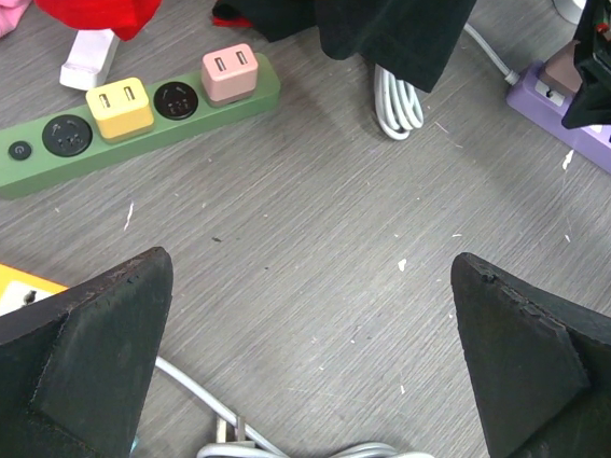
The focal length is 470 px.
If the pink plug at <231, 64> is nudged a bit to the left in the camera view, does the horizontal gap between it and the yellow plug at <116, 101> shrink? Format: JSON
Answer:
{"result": "yes"}
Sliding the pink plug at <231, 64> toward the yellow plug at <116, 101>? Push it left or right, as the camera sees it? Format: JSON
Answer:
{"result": "left"}
